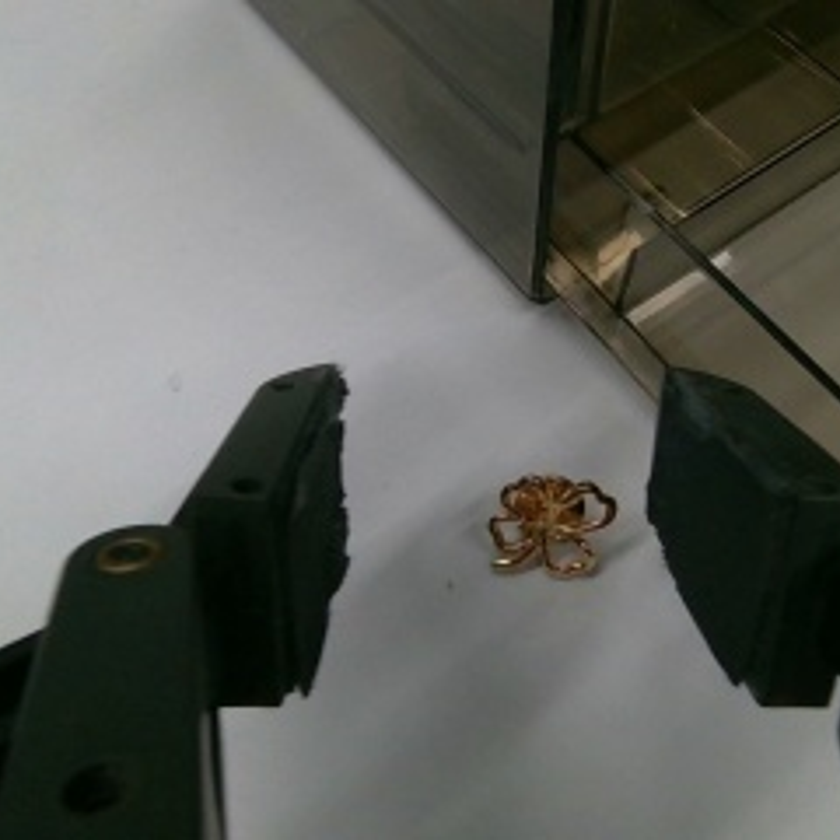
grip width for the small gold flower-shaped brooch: 0.016 metres
